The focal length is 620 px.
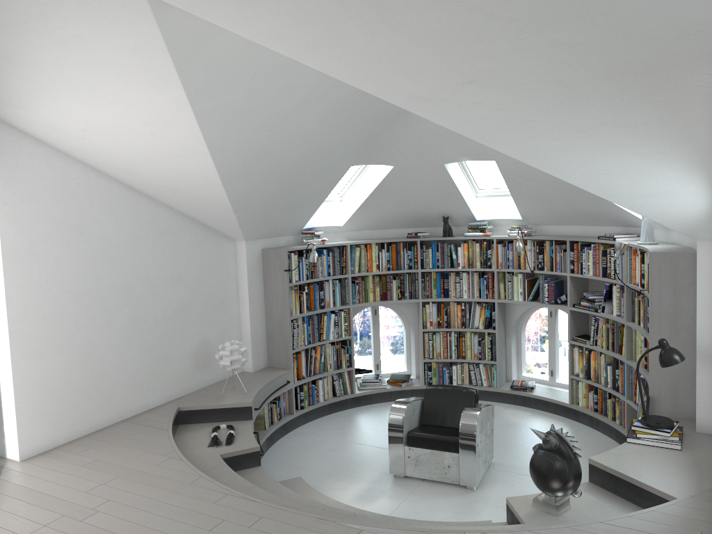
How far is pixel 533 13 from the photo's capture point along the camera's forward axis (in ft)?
8.28

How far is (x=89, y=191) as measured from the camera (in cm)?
520

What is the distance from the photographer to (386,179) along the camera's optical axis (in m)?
6.96

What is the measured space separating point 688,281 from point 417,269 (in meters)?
3.42

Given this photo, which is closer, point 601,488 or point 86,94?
point 86,94

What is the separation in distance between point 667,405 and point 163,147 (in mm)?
4494

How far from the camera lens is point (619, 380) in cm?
626

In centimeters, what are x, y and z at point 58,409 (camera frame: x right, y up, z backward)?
(-240, -129, -496)

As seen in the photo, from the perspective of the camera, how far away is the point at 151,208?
579 centimetres

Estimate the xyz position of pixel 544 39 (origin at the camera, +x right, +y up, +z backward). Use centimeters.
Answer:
(82, 91, -267)

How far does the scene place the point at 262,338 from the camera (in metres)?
7.03

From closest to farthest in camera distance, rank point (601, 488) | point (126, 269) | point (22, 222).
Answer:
point (601, 488) → point (22, 222) → point (126, 269)

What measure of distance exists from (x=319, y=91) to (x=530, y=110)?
1.84 metres

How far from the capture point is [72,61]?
3.53 m

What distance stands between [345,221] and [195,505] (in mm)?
4298

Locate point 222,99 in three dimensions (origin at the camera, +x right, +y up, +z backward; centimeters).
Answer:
(-86, 96, -396)

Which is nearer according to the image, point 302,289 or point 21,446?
point 21,446

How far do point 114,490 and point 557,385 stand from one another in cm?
535

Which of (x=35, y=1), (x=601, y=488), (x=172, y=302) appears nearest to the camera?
(x=35, y=1)

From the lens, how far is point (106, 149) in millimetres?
4790

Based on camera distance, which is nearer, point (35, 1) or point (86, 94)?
point (35, 1)

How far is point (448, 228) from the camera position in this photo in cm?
768

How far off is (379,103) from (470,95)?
2.27m
